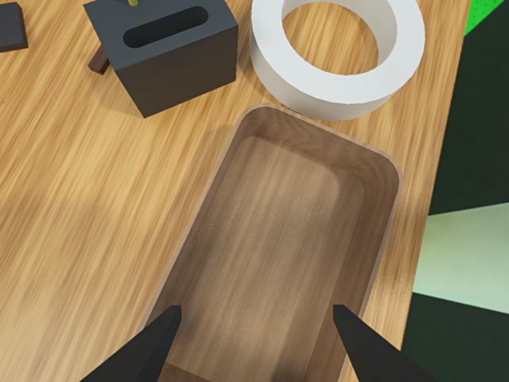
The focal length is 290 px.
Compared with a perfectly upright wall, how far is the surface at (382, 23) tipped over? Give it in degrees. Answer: 0
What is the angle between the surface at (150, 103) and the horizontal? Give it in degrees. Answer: 90
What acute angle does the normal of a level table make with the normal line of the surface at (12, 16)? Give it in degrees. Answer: 0
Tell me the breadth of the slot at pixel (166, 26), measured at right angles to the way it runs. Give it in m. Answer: 0.011
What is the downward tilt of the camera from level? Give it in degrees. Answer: 78
